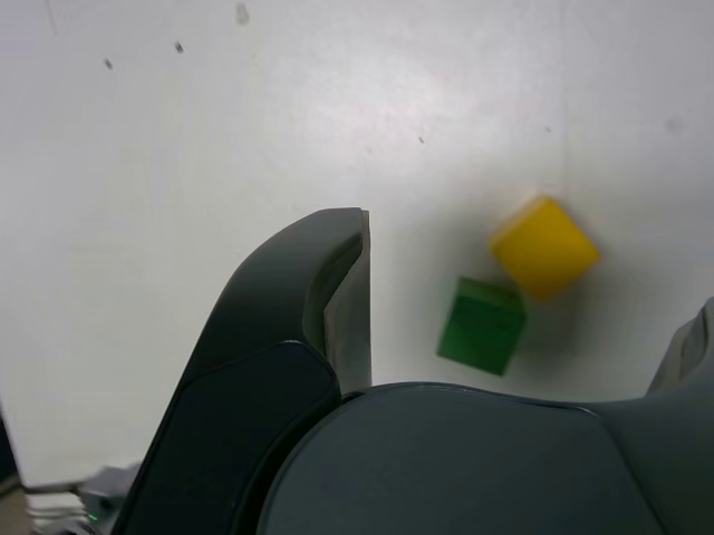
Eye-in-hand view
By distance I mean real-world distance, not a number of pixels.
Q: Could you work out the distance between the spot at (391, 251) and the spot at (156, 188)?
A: 18 cm
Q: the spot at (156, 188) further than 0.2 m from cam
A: yes
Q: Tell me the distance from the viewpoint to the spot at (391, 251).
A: 28 cm
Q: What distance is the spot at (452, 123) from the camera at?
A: 25 cm
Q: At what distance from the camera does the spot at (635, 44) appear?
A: 22 cm
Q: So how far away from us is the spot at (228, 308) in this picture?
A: 9 cm
